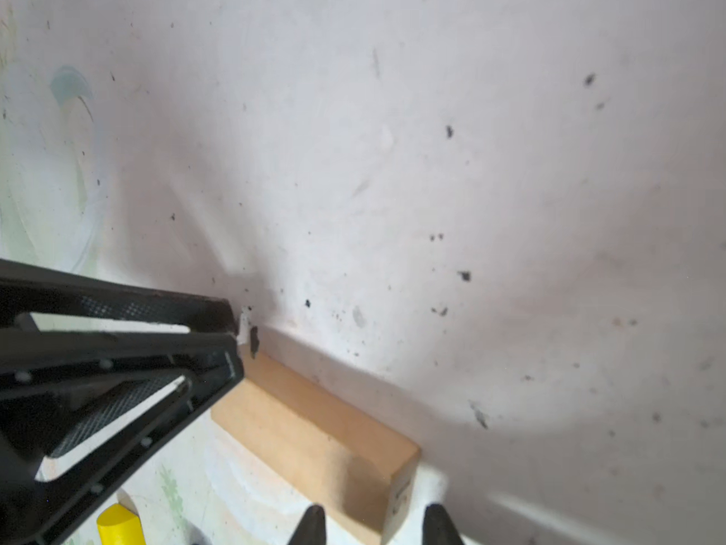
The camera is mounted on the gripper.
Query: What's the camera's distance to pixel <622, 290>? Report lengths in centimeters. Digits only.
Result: 6.5
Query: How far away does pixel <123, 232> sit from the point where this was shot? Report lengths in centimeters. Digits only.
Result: 18.7
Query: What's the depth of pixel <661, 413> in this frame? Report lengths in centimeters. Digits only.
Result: 6.3
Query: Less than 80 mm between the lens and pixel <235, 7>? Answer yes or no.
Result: no
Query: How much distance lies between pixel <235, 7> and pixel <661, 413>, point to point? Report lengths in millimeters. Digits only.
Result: 139
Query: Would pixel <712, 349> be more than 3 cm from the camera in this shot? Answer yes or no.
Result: yes
